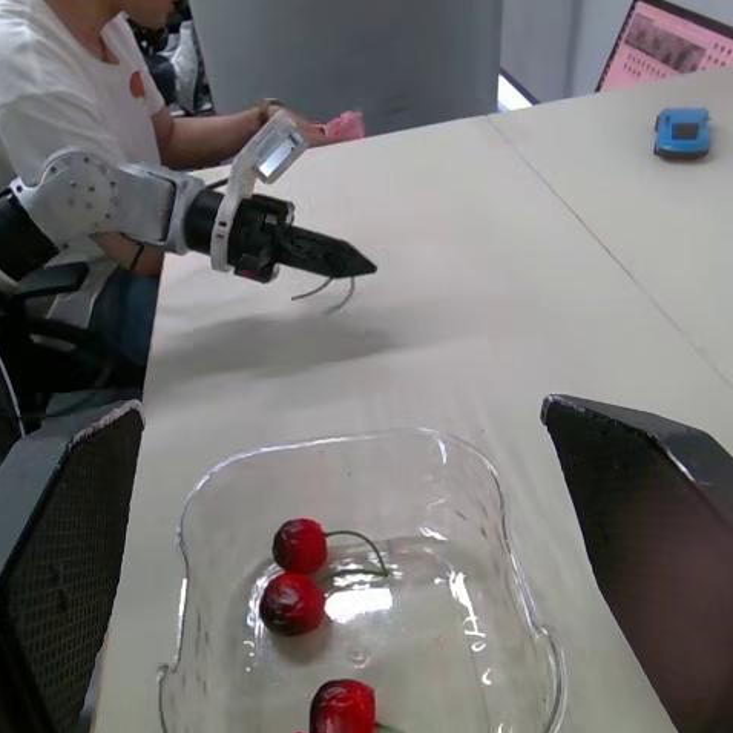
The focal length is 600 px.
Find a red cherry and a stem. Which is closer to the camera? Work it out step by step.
Red cherry: pixel (293, 601), depth: about 29.9 cm
Stem: pixel (344, 532), depth: about 33.4 cm
Compare the depths: 29.9 < 33.4
Closer: red cherry
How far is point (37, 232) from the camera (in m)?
0.431
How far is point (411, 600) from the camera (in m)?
0.309
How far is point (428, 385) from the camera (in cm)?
41.5
